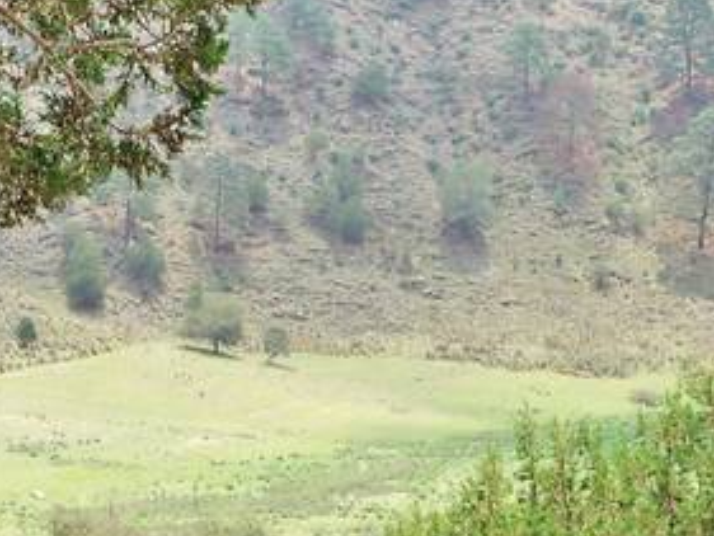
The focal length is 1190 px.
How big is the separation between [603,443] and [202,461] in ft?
154

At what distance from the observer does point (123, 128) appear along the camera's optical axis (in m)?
7.37

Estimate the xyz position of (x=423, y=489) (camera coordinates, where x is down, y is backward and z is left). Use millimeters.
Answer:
(7229, -38664, -2130)

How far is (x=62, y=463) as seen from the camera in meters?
51.4

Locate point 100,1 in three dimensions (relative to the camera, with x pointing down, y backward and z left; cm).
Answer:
(-156, -707, 152)

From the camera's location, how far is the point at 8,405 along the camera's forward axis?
65.1m

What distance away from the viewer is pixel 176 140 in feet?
24.1

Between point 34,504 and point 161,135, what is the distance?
38.1 meters

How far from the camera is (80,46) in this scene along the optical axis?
676cm

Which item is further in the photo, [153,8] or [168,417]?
[168,417]

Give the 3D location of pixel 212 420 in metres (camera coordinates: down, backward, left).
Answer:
(8.84, -68.05, 8.42)

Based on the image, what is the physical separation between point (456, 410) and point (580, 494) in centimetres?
6848

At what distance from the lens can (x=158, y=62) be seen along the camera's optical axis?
6951 mm

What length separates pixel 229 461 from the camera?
53.8 m

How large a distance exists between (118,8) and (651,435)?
4075mm

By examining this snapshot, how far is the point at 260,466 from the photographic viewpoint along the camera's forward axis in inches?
2051

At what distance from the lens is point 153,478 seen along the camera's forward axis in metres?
48.1

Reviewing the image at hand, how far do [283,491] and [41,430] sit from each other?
22770 mm

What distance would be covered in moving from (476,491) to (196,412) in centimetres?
6364

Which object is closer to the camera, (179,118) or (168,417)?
(179,118)
